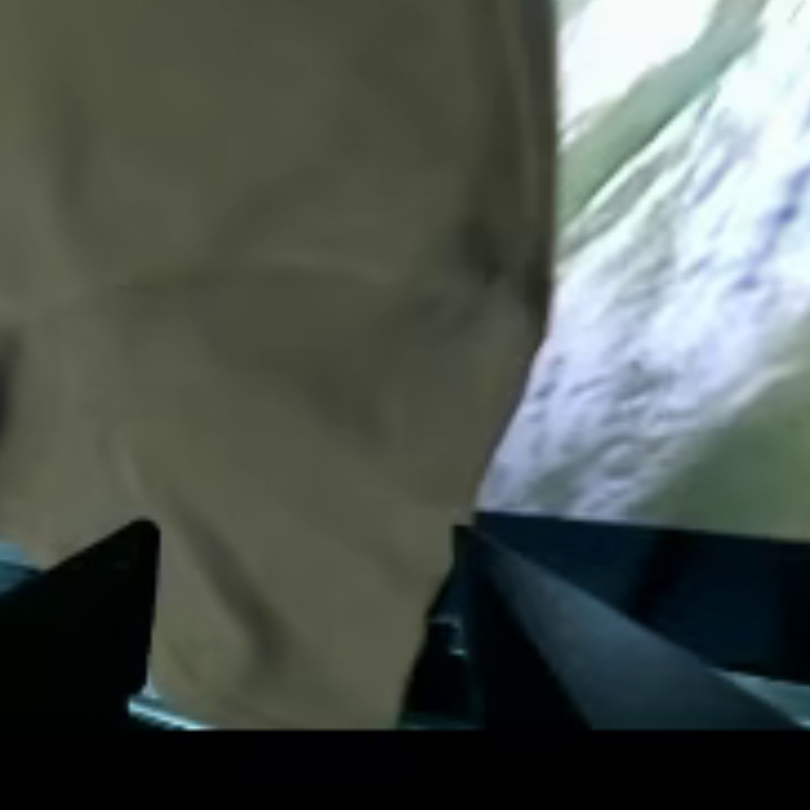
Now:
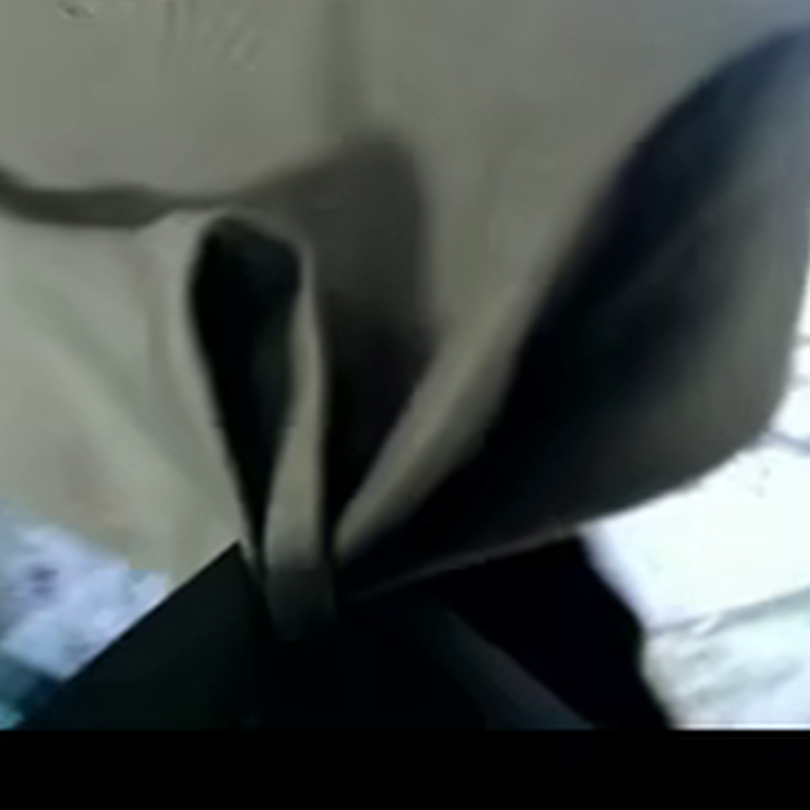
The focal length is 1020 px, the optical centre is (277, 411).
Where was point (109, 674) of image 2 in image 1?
on the gripper
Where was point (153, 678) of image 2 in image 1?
on the gripper
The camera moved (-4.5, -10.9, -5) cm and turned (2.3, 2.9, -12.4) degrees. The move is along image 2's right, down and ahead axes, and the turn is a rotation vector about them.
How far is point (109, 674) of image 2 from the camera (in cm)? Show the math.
Same point in image 1: it moves with the camera, so can't triangulate
Estimated depth ≈ 13.0 cm
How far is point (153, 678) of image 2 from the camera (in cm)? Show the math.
Same point in image 1: it moves with the camera, so can't triangulate
Estimated depth ≈ 12.9 cm
